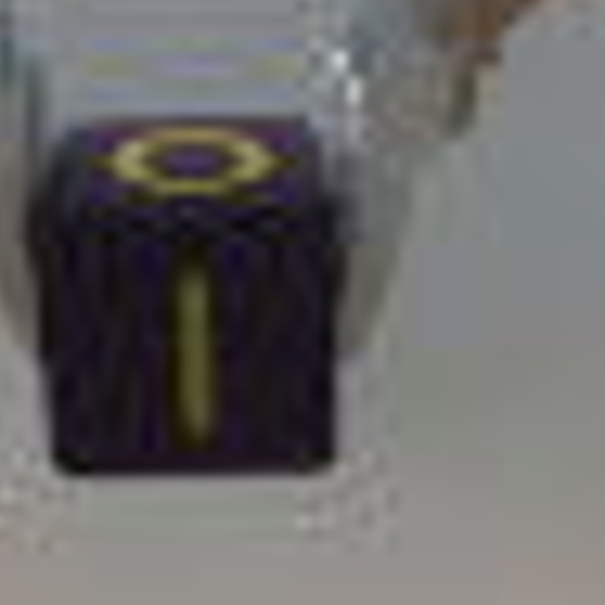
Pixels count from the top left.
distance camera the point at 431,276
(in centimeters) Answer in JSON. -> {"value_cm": 34.7}
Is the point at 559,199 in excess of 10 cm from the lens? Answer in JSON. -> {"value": true}
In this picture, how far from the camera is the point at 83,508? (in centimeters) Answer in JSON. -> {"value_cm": 36.8}
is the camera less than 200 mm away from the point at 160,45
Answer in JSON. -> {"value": false}
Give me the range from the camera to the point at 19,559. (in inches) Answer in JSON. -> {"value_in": 14.7}
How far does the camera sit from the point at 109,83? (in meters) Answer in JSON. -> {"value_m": 0.310}
